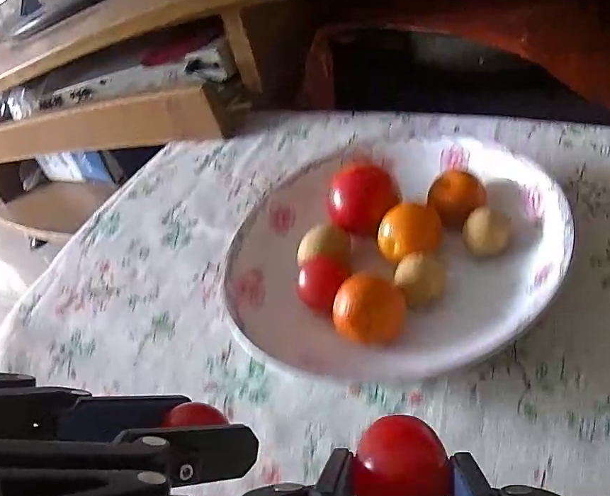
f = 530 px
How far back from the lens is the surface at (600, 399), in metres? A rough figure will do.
0.20 metres

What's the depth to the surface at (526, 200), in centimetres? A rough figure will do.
27 centimetres

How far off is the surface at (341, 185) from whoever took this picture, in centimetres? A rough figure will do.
29 centimetres

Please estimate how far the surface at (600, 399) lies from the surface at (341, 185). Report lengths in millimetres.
176 millimetres

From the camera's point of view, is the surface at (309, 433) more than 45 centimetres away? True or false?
false

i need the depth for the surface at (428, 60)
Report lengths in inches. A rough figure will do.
18 inches

